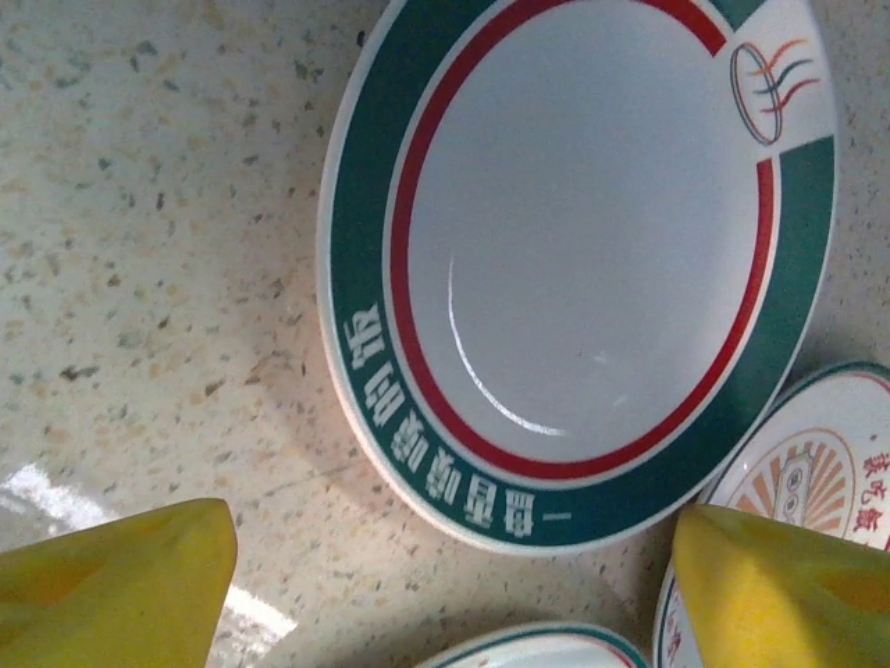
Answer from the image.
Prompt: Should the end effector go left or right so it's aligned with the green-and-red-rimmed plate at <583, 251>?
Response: right

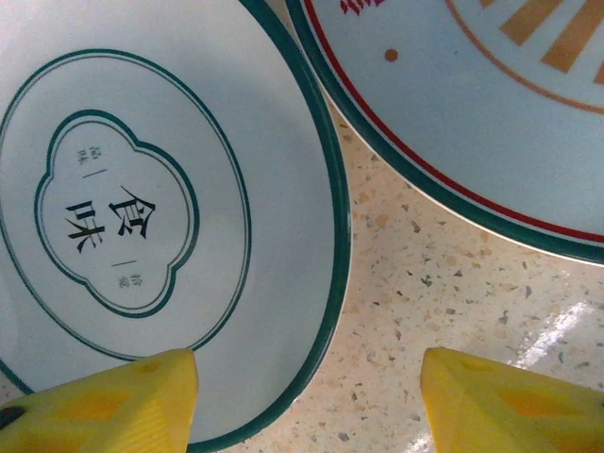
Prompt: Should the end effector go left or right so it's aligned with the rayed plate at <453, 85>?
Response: right

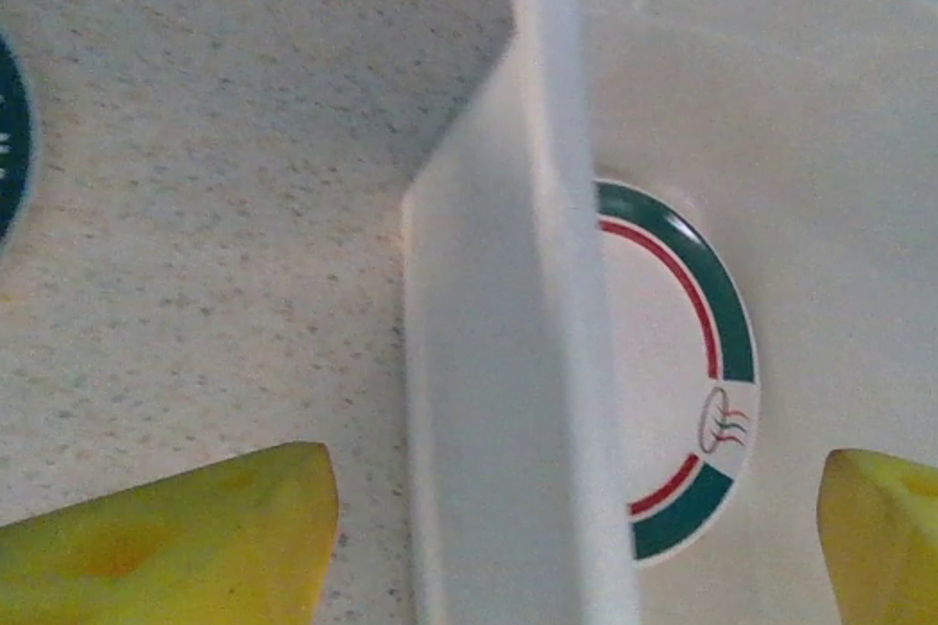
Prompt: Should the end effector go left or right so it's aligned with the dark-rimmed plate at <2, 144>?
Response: left

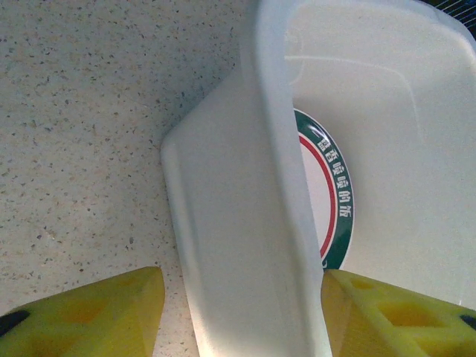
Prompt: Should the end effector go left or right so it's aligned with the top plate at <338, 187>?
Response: right

